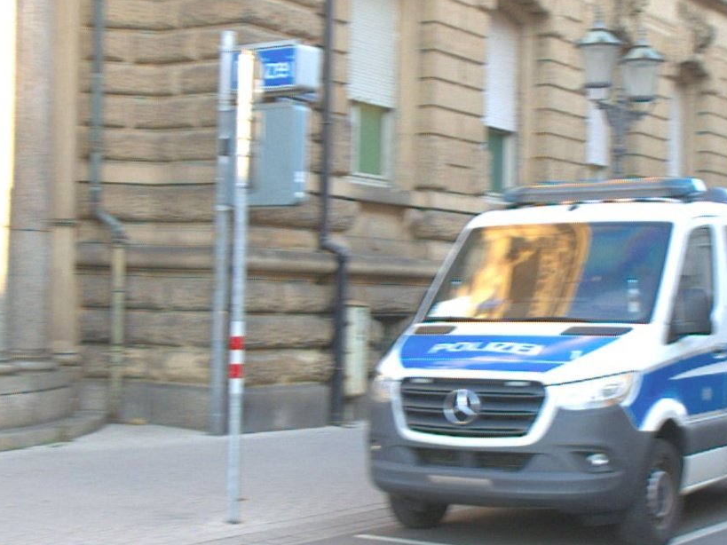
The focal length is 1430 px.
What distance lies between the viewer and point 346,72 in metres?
17.9

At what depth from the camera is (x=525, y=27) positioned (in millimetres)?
22840

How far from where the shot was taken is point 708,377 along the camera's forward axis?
9.90m

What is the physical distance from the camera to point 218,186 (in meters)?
16.3

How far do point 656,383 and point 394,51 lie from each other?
11.4 metres

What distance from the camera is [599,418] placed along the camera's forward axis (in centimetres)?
875

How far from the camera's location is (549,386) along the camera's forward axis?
881 centimetres

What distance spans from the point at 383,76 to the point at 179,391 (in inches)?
219

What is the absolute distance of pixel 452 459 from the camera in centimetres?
922

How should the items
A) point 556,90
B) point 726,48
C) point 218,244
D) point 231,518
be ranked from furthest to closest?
1. point 726,48
2. point 556,90
3. point 218,244
4. point 231,518

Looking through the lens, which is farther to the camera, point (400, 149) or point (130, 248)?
point (400, 149)

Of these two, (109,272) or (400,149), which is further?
(400,149)

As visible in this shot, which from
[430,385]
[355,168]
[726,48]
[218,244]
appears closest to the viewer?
[430,385]

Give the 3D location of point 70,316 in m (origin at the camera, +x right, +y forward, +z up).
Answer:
(-3.32, 16.25, -0.48)

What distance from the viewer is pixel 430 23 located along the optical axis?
65.1 ft

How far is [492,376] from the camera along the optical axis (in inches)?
354

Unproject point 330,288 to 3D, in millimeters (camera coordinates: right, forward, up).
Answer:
(-403, 17485, -189)

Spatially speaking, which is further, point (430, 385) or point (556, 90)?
point (556, 90)

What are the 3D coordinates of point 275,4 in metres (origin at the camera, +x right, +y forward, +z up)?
(-1.00, 16.38, 2.90)

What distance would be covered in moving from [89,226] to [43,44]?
8.05 feet

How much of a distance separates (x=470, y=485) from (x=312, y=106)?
8.87 meters

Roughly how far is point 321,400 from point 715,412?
299 inches

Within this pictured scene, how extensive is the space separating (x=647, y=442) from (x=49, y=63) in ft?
27.7
